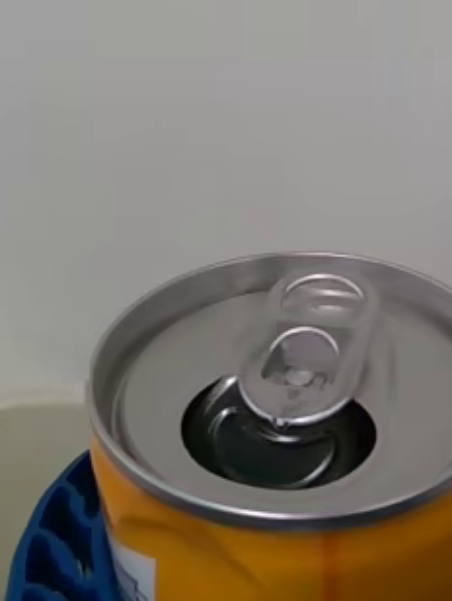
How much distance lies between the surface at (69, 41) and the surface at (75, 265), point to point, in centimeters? Approximately 11.1 cm
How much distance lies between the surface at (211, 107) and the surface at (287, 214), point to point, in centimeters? Approximately 5.7 cm
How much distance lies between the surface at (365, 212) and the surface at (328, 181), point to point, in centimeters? Approximately 2.0 cm
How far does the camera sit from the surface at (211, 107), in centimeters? Approximately 32.9 cm
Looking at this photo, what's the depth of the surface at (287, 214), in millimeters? Approximately 335 mm
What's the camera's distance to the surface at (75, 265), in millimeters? Approximately 394 mm
